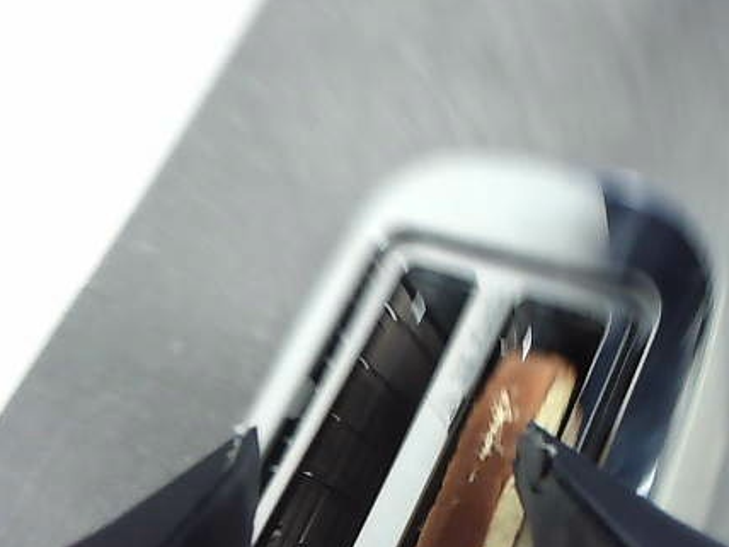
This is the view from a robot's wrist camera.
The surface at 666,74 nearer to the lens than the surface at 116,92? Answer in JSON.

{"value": true}

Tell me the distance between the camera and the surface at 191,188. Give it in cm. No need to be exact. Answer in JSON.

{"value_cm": 67}

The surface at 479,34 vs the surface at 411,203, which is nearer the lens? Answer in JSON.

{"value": "surface at 411,203"}

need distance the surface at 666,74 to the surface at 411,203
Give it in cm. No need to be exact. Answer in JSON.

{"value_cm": 30}

